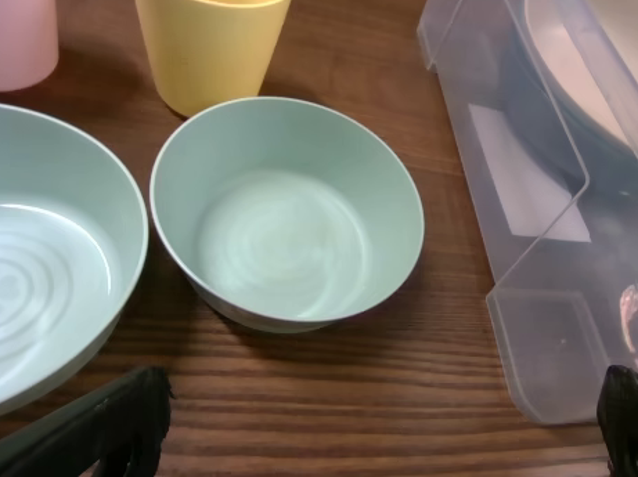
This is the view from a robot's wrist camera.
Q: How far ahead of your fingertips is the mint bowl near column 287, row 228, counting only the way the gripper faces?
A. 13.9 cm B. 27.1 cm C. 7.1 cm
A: A
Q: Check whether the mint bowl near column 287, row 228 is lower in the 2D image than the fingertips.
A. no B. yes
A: A
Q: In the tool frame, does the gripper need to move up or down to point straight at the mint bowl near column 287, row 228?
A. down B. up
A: A
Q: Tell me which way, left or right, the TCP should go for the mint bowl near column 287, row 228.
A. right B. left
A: B
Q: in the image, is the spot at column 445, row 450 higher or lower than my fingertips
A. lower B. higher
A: A
